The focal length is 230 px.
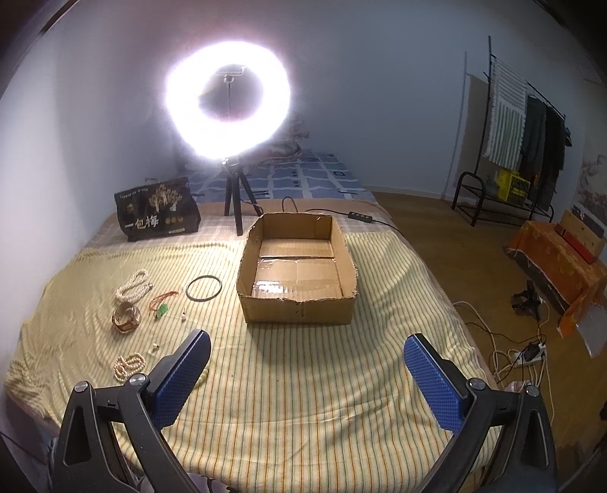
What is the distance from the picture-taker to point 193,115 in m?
0.415

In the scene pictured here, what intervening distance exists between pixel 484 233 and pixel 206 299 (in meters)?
1.913

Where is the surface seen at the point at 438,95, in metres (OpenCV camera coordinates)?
(1.134, -1.436, 1.356)

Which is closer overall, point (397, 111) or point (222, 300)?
point (222, 300)

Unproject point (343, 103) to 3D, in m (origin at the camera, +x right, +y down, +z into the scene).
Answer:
(0.295, -1.227, 1.464)

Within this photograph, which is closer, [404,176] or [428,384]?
[428,384]

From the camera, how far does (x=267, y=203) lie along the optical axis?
72.3 cm

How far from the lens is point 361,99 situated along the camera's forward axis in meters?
1.440

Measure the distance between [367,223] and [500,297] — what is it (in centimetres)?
89.0

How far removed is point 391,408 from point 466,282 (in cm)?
101.5

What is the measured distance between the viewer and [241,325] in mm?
340

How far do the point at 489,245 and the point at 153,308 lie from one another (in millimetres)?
1841

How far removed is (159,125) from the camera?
2.872ft

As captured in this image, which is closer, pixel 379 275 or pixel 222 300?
pixel 222 300

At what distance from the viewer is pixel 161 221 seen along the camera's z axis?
0.529 metres

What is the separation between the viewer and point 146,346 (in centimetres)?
28.9

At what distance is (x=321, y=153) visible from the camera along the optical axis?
1.615 m
